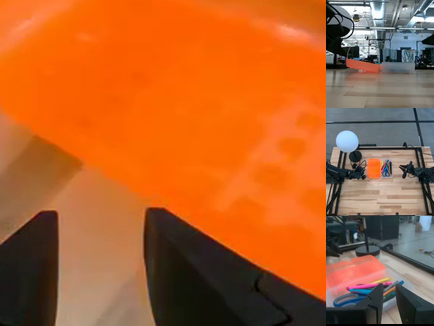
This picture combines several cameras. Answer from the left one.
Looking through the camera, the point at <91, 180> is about 20.2 cm away.
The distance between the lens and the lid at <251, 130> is 21.1 cm.
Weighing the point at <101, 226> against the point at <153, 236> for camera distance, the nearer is the point at <153, 236>.
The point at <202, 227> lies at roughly 18.1 cm from the camera.
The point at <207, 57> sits 23.6 cm from the camera.
